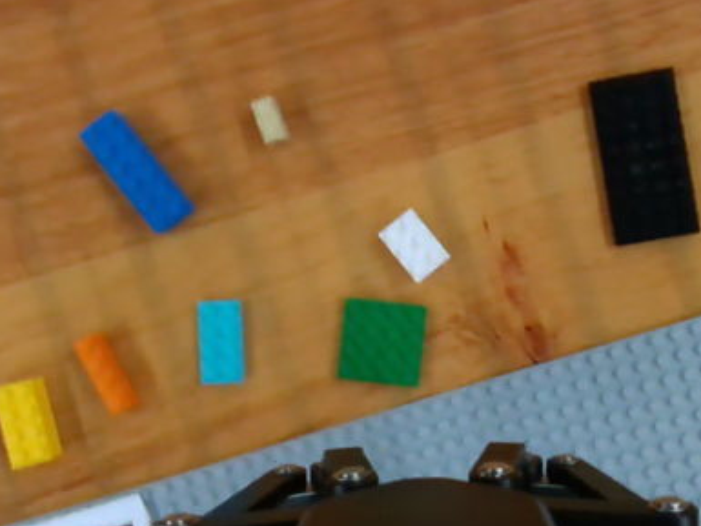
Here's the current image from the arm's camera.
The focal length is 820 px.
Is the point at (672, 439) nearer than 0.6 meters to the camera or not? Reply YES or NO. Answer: YES
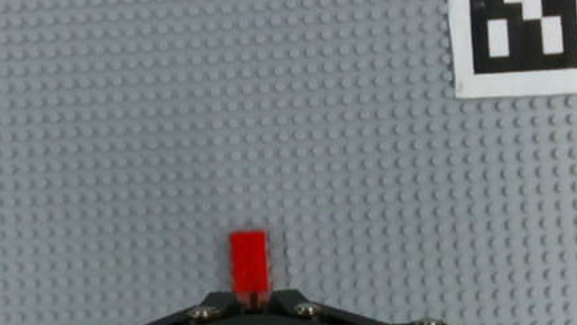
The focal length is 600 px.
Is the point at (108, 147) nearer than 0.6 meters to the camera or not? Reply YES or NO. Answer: YES
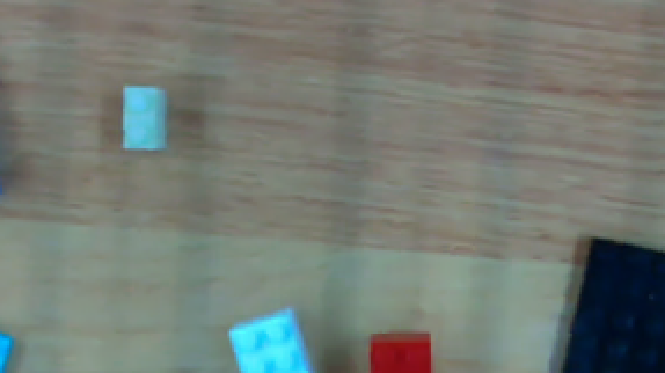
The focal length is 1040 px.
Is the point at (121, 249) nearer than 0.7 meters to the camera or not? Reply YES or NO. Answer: YES
